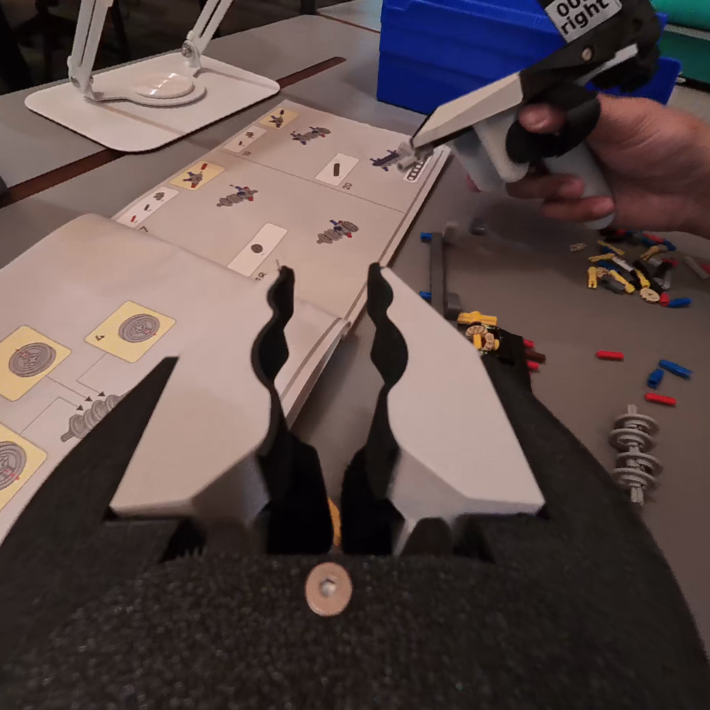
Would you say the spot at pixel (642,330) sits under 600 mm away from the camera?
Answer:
Yep
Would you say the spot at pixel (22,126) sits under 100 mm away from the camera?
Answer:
Nope
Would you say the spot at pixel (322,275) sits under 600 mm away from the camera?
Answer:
Yep
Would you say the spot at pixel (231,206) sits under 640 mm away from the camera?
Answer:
Yep
